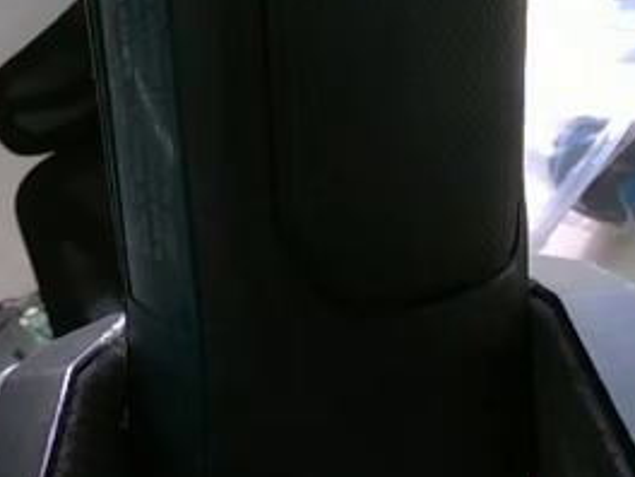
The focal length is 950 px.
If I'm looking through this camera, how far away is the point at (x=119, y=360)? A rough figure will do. 3 inches
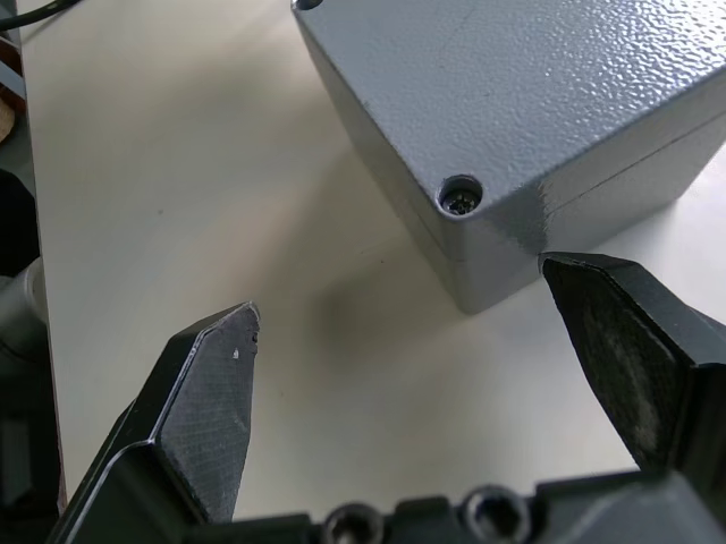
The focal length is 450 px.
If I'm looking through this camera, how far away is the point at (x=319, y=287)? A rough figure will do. 5 inches
